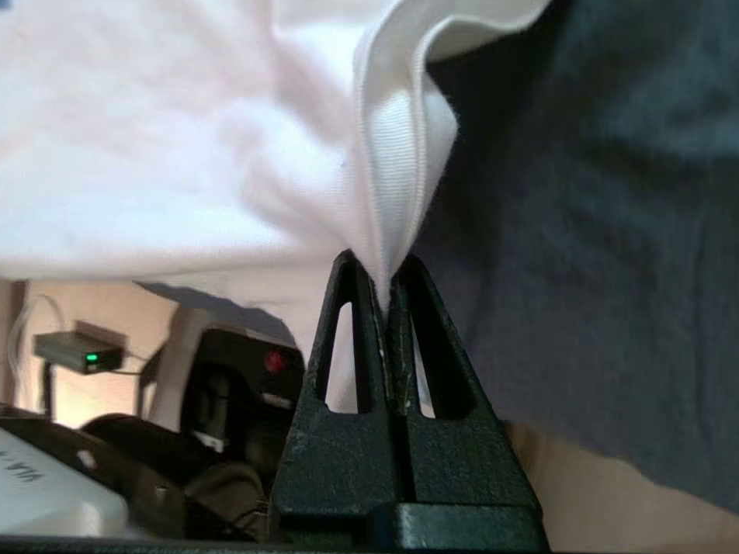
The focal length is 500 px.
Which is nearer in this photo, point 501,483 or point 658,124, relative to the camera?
point 501,483

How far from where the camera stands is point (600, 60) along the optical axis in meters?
0.144

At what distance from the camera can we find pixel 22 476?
1.071 feet

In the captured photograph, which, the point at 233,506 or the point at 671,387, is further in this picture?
the point at 233,506

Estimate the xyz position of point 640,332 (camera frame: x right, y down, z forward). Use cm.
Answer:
(8.0, 1.7, 15.2)

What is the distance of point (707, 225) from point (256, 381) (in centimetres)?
59.9

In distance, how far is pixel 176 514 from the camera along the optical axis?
1.068 ft

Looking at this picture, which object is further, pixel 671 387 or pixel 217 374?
pixel 217 374

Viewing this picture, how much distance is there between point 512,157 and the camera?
0.524 ft

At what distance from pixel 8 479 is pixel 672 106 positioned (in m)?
0.420

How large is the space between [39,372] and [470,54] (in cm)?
161.3

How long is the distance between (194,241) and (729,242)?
0.527ft

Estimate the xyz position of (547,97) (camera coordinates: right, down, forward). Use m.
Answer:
(0.053, -0.054, 0.152)

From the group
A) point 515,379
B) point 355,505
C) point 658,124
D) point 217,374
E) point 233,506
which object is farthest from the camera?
point 217,374

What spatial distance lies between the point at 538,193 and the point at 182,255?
121 mm

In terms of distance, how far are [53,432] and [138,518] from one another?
0.139m

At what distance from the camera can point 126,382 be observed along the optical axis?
1.173m

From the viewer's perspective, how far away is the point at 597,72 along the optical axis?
0.144 m

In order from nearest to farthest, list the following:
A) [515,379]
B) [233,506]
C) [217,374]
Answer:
[515,379], [233,506], [217,374]

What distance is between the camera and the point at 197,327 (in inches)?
26.97

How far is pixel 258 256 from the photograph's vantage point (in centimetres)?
15.7

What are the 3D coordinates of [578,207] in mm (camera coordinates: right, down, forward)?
(62, -21, 153)

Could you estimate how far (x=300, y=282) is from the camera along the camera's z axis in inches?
6.42
